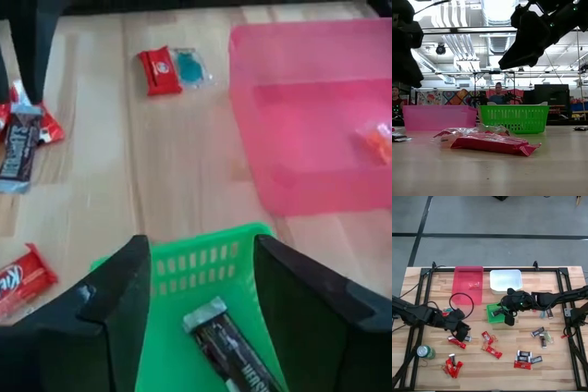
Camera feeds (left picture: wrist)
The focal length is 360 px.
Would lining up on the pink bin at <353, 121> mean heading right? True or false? True.
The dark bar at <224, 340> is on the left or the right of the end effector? Should be right.
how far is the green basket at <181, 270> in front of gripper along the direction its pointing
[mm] 102 mm in the pointing direction.
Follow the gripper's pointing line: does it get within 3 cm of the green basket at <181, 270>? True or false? False.
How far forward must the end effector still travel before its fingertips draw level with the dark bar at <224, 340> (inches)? 3.3 in forward.
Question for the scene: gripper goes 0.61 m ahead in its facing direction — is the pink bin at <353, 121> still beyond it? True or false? False.
